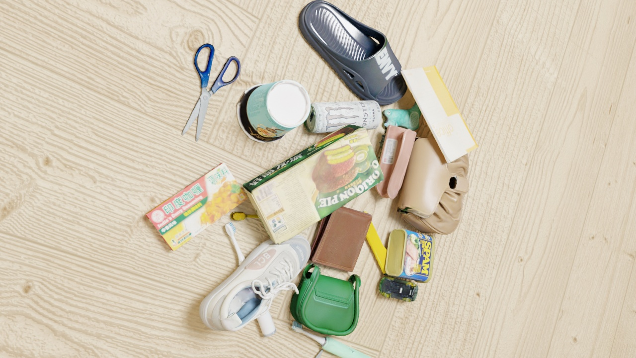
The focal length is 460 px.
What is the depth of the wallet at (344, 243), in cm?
89.0
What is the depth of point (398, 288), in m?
0.93
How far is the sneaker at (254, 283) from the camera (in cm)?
77.9
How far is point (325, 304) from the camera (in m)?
0.83
